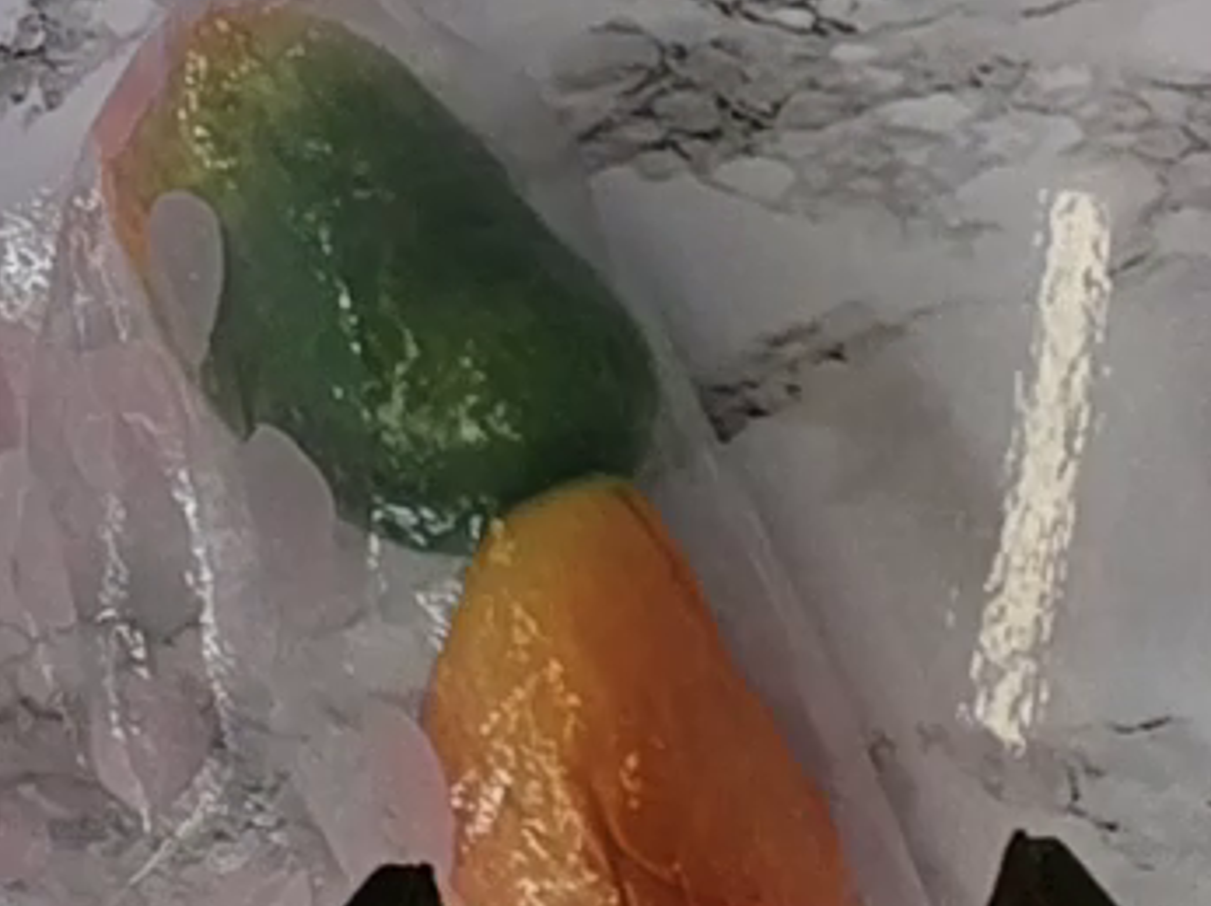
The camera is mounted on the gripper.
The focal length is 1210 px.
<question>If this photo were rotated 90 degrees counterclockwise, would the mango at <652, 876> end up above or below the green fruit at <411, 323>?</question>
<answer>above</answer>
<question>Suppose the green fruit at <411, 323> and the mango swapped spots. In the image, which side of the green fruit at <411, 323> would the mango then be on: right or left?</question>
<answer>left</answer>
